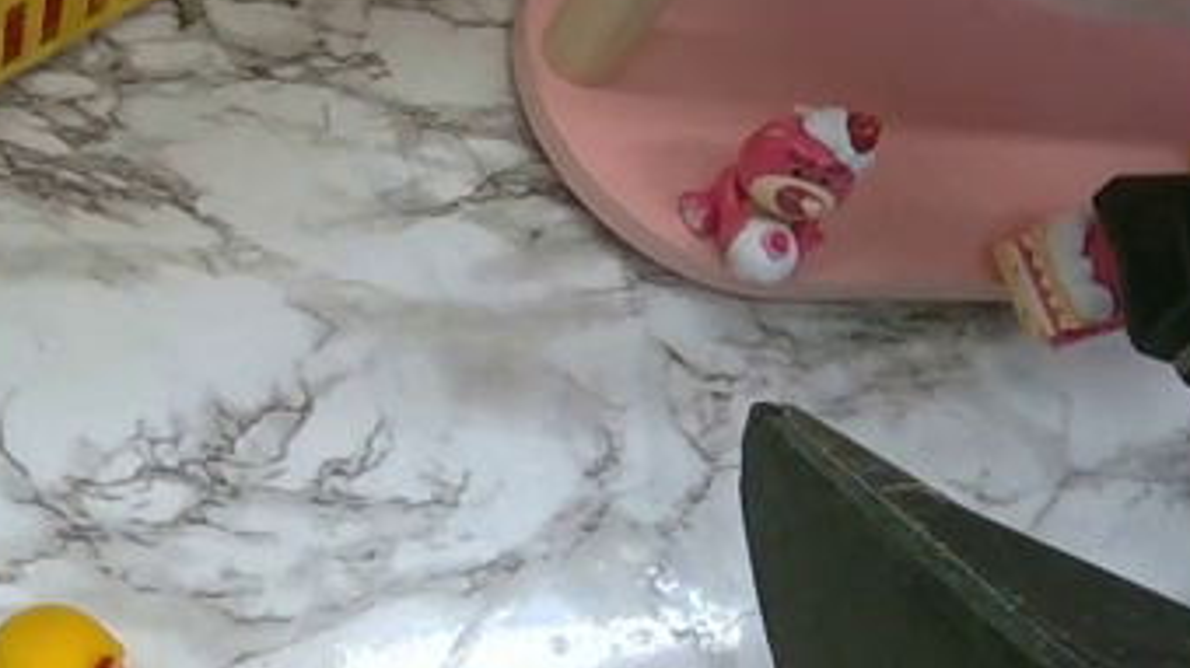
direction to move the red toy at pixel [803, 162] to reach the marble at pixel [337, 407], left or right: left
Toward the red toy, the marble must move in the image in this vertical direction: up.
